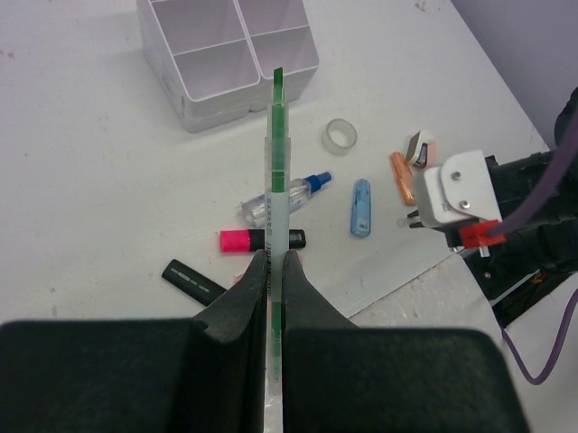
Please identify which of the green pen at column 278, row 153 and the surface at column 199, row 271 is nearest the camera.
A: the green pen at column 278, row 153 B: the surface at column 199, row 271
A
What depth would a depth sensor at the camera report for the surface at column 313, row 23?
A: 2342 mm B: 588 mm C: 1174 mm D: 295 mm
B
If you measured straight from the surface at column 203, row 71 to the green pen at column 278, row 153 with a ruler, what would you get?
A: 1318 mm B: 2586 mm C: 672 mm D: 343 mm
D
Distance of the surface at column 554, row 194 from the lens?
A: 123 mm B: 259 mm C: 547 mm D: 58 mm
B
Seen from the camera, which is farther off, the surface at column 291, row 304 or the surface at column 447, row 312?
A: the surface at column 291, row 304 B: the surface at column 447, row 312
B
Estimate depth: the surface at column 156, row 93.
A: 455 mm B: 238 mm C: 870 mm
A
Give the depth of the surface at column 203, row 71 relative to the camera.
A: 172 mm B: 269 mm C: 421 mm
C
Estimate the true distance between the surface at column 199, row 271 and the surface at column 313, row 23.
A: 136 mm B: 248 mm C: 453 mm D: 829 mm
C
